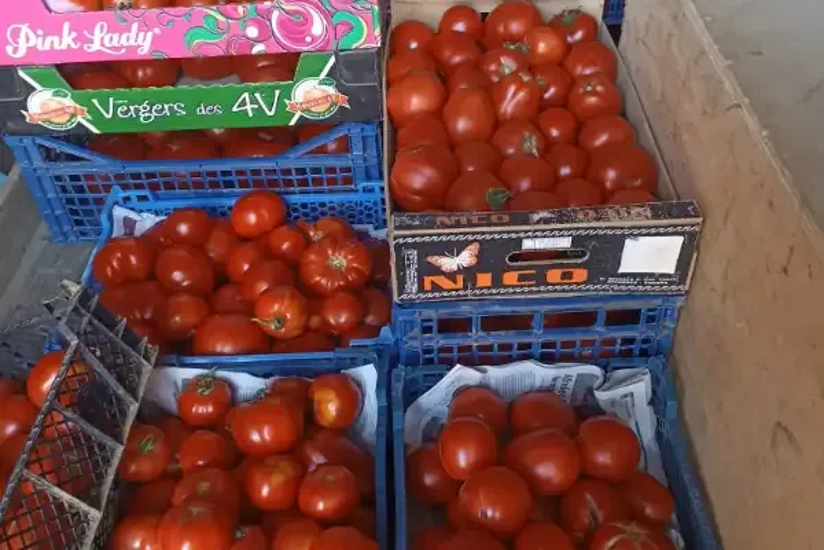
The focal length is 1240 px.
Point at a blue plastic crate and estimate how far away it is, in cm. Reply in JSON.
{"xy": [96, 175], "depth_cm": 148.0}
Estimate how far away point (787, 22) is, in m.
1.123
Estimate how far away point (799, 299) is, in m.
0.991
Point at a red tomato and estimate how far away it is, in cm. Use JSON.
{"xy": [338, 455], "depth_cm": 119.1}
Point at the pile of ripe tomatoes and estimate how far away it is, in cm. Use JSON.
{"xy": [246, 281], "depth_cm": 134.2}
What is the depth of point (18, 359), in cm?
128.0
